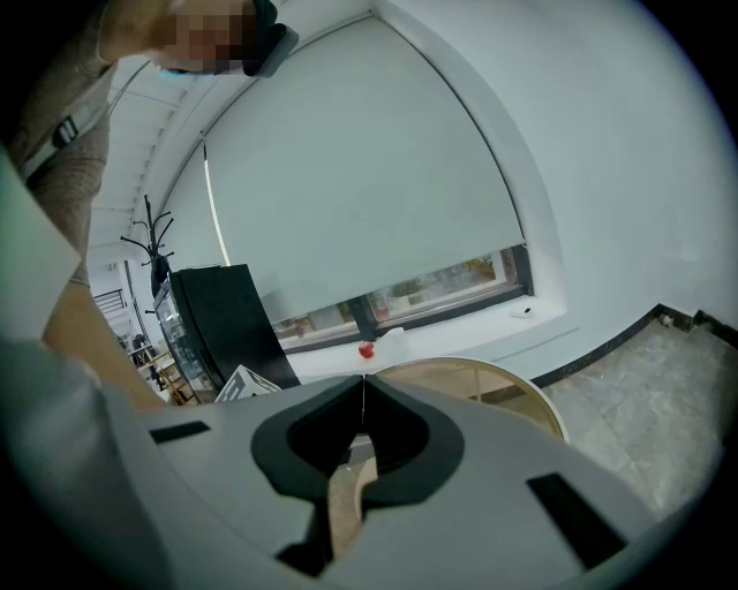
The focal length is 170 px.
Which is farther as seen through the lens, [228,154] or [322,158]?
[228,154]

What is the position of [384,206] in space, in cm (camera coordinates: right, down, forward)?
(7.1, -38.5, 73.1)

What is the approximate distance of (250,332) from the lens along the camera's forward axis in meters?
0.70

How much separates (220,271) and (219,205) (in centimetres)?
78.8

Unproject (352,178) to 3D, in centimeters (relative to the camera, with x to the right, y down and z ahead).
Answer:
(-7.6, -53.8, 72.9)

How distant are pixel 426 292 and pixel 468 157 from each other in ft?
2.55

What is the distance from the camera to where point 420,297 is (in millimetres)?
1104

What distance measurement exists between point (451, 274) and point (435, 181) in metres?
0.58

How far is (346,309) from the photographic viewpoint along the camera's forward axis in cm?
114.9

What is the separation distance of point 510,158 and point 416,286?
32.77 inches

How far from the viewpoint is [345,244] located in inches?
32.12

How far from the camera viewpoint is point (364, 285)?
33.05 inches

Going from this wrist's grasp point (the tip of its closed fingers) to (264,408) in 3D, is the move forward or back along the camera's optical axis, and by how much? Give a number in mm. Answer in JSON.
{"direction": "back", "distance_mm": 49}

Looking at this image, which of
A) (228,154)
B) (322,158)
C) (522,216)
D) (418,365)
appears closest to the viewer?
(418,365)

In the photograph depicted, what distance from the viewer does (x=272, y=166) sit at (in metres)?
0.80

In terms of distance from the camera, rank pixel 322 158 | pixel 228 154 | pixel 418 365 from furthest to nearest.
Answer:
pixel 228 154 > pixel 322 158 > pixel 418 365

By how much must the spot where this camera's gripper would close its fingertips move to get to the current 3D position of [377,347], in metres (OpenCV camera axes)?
(0.053, 0.225, 0.760)

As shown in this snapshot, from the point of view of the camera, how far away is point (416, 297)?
1100 mm

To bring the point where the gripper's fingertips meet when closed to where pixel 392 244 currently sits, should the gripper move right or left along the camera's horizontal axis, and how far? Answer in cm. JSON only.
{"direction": "right", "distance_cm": 11.5}

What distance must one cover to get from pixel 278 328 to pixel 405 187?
1390 millimetres

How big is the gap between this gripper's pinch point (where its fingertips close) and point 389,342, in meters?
0.67

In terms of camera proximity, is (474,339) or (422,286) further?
(422,286)

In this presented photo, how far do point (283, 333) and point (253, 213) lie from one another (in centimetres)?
96.0

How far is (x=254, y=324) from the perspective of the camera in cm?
72.8

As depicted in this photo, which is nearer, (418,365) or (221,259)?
(418,365)

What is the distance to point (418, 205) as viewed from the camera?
0.70 metres

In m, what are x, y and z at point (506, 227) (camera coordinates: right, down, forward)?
(0.603, -0.286, 0.620)
